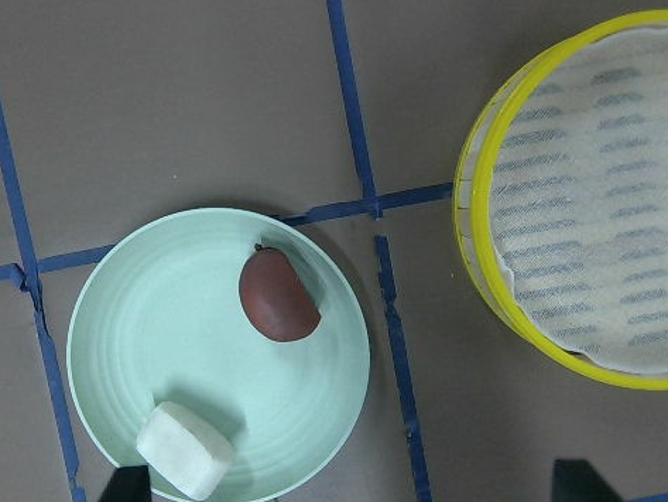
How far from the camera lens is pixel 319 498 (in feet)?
1.534

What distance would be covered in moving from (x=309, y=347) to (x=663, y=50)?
29.4cm

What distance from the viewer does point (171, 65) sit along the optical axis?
0.441 m

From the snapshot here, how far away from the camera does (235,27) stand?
1.443ft

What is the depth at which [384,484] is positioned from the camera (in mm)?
467

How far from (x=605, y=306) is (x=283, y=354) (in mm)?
214

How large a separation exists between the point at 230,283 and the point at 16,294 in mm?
153

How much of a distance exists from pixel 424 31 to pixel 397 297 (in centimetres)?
18.1

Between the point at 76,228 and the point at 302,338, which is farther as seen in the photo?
the point at 76,228

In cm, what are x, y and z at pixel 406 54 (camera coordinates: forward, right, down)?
(44.4, 4.8, -13.2)

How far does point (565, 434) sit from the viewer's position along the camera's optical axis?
467 millimetres

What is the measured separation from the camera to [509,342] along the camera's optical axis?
46.1cm

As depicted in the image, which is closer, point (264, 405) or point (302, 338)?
point (302, 338)

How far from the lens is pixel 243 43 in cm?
44.1

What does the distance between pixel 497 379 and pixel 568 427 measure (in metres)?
0.060

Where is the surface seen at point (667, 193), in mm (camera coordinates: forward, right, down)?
(429, 212, -37)

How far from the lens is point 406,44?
1.454ft

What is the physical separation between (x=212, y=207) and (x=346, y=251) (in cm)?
9.8

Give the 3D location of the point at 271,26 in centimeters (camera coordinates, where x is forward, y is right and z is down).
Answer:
(44.0, -4.2, -15.2)

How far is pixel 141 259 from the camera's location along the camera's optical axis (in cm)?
43.8

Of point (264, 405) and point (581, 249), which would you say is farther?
point (264, 405)
